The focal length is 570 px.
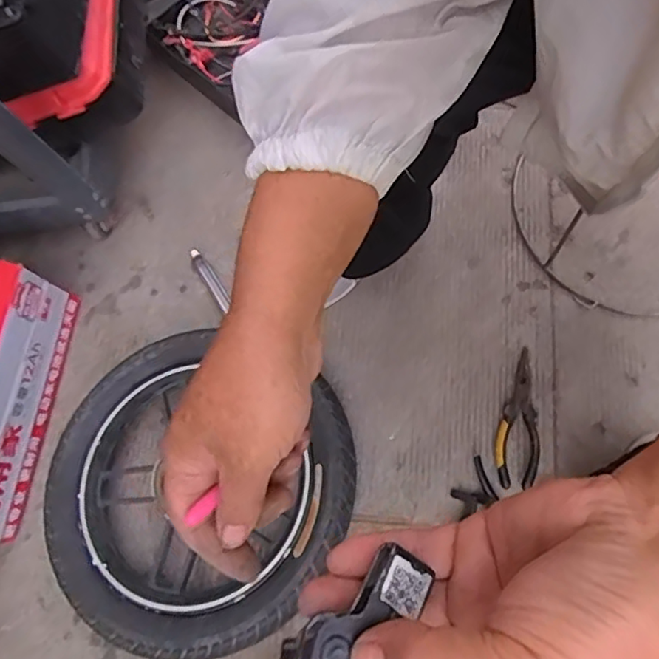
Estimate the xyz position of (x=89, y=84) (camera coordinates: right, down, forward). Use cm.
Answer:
(-27.3, -28.2, 65.9)

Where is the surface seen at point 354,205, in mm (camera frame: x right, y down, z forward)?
(14, -65, 295)

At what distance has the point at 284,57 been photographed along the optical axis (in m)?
0.263

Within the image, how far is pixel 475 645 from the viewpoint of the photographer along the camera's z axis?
176mm

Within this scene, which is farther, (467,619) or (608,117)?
(608,117)

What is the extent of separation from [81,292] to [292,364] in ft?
2.297

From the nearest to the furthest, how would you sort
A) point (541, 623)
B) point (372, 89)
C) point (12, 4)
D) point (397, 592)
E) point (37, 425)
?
point (541, 623) < point (397, 592) < point (372, 89) < point (12, 4) < point (37, 425)

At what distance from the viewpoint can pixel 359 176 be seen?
0.288m

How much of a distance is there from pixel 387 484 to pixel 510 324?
0.879 feet

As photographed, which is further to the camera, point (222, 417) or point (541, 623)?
point (222, 417)

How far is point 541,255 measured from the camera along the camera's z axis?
78.1cm

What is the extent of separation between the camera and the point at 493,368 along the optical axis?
0.756m

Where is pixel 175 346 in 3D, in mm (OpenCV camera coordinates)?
(-194, 19, 760)

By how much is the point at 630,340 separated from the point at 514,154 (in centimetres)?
31.9

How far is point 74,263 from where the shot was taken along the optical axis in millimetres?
907

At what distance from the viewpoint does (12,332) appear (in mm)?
738

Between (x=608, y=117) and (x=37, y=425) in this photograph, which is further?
(x=37, y=425)

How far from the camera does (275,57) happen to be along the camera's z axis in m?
0.266

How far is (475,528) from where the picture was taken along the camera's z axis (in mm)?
233

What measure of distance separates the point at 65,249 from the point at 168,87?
29.7cm

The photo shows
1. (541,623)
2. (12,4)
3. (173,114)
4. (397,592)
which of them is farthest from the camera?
(173,114)

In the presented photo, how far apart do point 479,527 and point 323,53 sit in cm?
21.7

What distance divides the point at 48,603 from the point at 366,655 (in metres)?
0.708
